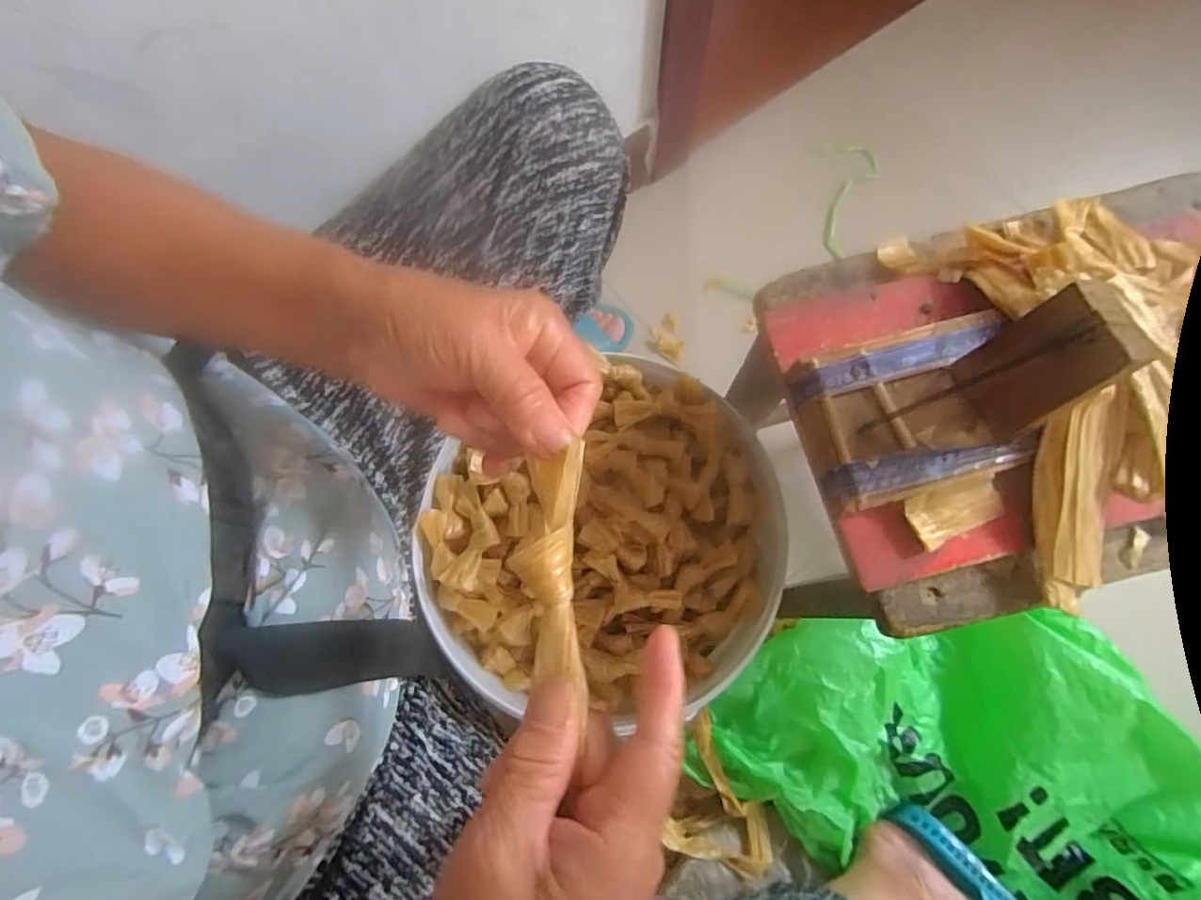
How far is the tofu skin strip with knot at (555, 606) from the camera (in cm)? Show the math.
Opposite edges: (573, 441), (579, 743)
True span ≈ 12.0 cm
Apparent span = √((579 - 573)² + (743 - 441)²) = 302 px
Focal length ≈ 560 px
Distance from the camera = focal length × true span / apparent span = 560 × 12.0 / 302 = 22.3 cm
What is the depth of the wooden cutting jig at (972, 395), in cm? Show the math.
Opposite edges: (803, 444), (1151, 343)
True span ≈ 17.4 cm
Apparent span = √((1151 - 803)² + (444 - 343)²) = 362 px
Distance from the camera = focal length × true span / apparent span = 560 × 17.4 / 362 = 26.9 cm
